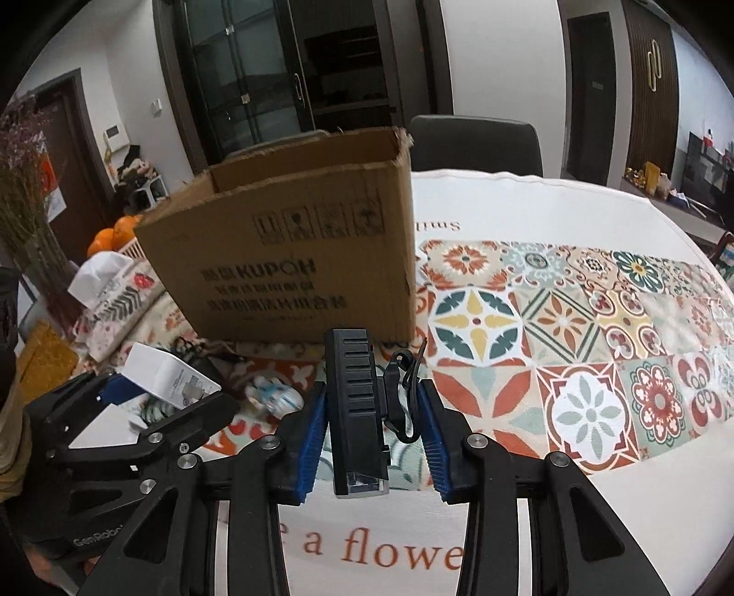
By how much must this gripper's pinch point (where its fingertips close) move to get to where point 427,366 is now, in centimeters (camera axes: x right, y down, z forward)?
(4.4, 0.4, 9.1)

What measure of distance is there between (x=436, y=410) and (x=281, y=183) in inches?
5.41

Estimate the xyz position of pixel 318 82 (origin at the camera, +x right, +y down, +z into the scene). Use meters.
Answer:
(-0.626, -2.743, 2.444)

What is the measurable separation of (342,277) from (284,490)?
0.144 m

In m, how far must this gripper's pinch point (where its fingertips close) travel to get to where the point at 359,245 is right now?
0.088

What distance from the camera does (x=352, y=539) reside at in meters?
0.136

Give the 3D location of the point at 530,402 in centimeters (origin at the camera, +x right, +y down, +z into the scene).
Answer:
(12.0, 6.6, 18.2)

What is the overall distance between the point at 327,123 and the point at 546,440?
11.489 ft

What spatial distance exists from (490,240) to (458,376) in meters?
0.209

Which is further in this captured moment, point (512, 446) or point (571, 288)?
point (571, 288)

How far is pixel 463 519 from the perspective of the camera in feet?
0.447

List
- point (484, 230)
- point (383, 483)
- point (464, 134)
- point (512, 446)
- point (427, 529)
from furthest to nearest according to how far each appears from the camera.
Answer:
point (464, 134) → point (484, 230) → point (512, 446) → point (427, 529) → point (383, 483)

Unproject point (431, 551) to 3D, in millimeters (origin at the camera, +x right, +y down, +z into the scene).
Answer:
(37, 143, 124)

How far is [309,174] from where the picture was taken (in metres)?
0.136

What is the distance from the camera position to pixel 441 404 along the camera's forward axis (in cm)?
9.5

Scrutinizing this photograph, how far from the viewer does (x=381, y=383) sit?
4.36 inches

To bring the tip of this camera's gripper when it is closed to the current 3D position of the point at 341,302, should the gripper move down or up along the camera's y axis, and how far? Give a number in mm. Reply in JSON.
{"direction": "up", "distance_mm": 46}

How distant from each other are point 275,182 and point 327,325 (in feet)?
0.399

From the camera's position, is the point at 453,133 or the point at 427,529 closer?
the point at 427,529

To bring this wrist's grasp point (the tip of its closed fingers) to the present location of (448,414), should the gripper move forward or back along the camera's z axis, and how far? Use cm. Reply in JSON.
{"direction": "back", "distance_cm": 4.0}

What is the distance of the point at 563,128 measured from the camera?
92.9 centimetres

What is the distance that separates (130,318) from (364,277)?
1.219 ft

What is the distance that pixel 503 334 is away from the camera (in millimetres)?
231

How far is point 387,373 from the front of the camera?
115mm

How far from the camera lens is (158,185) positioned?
4.472 ft

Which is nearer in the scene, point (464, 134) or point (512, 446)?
point (512, 446)

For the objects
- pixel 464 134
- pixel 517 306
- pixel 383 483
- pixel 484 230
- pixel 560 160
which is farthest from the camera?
pixel 560 160
